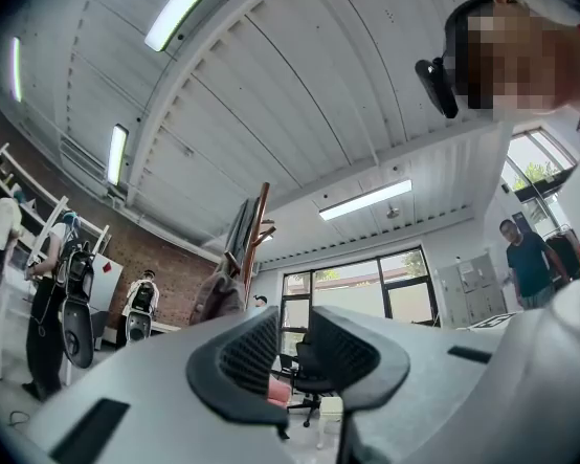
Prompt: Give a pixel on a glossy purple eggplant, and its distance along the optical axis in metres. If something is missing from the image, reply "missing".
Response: missing

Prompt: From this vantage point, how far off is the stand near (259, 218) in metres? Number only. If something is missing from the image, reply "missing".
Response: 0.6

